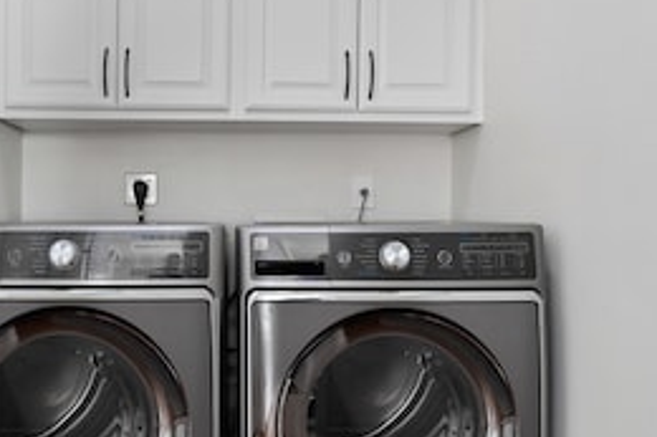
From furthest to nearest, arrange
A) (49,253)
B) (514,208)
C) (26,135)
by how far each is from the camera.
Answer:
1. (26,135)
2. (514,208)
3. (49,253)

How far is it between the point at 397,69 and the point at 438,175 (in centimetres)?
51

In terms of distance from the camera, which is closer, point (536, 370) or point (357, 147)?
point (536, 370)

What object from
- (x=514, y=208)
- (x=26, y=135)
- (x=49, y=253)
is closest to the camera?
(x=49, y=253)

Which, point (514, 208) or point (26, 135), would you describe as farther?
point (26, 135)

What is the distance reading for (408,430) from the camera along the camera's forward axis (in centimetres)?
170

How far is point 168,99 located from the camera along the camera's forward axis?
2126mm

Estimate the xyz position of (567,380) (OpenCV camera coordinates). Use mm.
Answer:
(520, 361, 1666)

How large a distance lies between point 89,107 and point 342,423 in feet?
3.95

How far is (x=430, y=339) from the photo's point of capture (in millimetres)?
1638

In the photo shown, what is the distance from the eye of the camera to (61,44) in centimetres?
208

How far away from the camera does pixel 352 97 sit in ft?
7.24

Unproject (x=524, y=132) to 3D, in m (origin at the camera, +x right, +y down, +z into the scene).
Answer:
(0.50, -0.23, 1.94)

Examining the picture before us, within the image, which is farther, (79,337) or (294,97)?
(294,97)

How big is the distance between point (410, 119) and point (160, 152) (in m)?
0.87

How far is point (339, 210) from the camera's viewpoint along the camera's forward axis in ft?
8.31

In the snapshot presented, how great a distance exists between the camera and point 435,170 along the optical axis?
8.47 feet

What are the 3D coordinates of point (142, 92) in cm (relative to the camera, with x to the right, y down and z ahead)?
(-58, -39, 211)

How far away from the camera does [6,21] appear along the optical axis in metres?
2.05

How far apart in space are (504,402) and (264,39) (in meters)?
1.24

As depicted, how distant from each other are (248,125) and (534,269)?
3.41 ft

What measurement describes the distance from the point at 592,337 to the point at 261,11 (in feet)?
4.27

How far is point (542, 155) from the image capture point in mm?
1823
